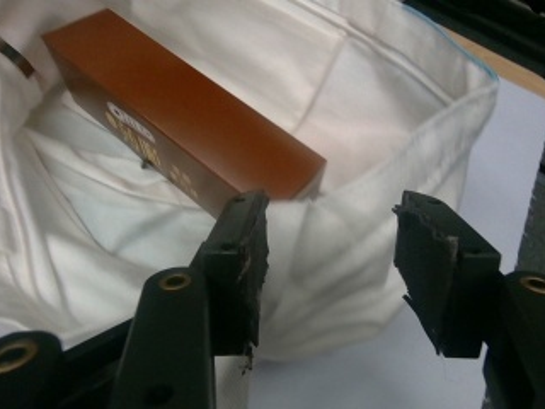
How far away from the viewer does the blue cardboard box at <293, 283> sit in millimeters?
Can't see any blue cardboard box

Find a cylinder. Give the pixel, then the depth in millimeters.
Not visible

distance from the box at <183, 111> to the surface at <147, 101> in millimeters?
21

